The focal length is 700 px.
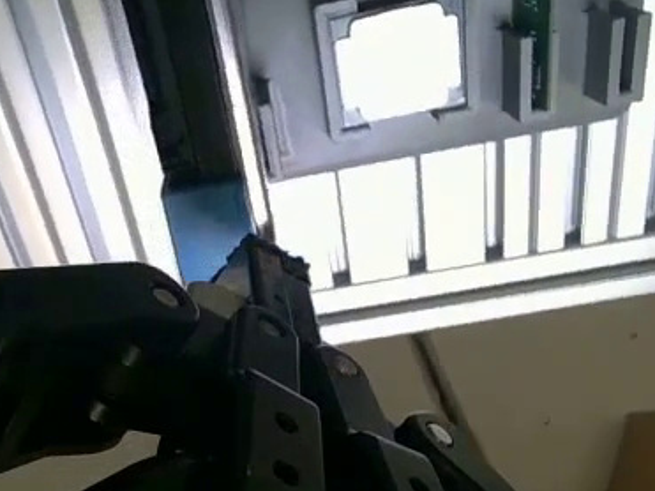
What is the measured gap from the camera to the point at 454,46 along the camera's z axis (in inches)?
11.77

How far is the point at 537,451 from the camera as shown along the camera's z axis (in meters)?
1.27

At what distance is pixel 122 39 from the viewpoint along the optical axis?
0.30 m

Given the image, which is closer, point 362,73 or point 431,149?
point 362,73

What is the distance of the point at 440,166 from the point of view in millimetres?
343

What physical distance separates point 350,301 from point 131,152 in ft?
0.44

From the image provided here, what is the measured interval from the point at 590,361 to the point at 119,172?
106.0 centimetres

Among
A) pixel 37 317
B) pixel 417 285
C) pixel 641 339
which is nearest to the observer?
pixel 37 317

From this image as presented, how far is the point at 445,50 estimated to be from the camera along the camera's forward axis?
0.980 ft

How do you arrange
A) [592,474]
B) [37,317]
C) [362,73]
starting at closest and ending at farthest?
[37,317], [362,73], [592,474]

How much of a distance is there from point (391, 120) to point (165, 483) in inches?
10.10

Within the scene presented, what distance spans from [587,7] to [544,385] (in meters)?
0.99

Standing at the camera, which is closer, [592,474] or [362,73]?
[362,73]

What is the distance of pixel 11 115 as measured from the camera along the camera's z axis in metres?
0.31

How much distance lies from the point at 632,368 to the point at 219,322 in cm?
122.9

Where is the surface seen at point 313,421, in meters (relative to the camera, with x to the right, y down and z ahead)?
(-0.002, 0.025, 0.097)

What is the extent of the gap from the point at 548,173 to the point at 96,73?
21.4cm

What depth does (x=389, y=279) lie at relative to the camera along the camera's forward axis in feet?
1.21

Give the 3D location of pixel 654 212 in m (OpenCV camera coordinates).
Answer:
(0.163, -0.015, 0.375)

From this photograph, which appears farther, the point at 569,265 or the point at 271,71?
the point at 569,265

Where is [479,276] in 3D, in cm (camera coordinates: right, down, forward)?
(7.7, 1.7, 37.3)

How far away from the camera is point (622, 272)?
386mm

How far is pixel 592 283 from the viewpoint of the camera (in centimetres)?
38.3
